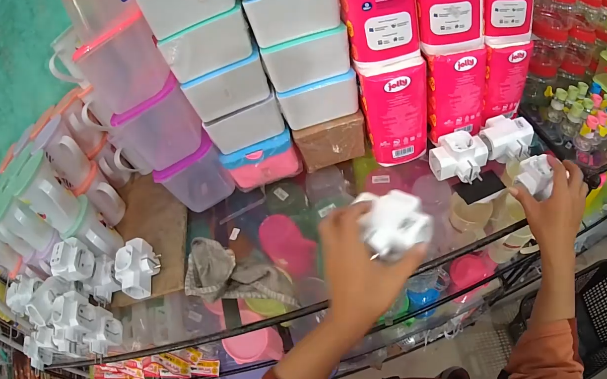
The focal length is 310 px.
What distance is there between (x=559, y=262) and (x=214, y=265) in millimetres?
455

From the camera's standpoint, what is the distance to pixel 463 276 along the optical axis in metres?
0.64

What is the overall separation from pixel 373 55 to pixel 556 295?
15.49 inches

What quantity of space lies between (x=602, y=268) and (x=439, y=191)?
3.681ft

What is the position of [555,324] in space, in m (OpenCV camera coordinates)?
(0.294, 0.167, 0.246)

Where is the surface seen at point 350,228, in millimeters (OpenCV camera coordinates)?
(47, 40, 304)

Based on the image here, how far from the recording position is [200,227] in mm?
759

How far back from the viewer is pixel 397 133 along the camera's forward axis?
44.1 cm

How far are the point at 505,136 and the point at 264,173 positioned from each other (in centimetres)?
38.8

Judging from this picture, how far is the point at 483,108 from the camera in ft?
1.45

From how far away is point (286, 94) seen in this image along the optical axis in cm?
40.8

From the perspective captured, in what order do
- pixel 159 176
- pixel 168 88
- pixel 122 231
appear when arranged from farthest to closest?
pixel 122 231, pixel 159 176, pixel 168 88

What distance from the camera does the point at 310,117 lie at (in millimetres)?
438

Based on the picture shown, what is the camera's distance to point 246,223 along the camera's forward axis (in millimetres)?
624

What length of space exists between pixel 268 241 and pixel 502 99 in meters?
0.48

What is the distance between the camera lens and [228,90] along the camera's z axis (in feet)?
1.26

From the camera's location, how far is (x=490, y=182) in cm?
41.5

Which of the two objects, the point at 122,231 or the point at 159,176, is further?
the point at 122,231

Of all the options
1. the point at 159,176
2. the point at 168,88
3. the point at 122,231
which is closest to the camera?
the point at 168,88

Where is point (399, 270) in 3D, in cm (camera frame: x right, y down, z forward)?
(9.5, 8.2, 28.6)

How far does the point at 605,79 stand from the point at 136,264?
3.383ft

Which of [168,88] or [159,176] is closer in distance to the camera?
[168,88]
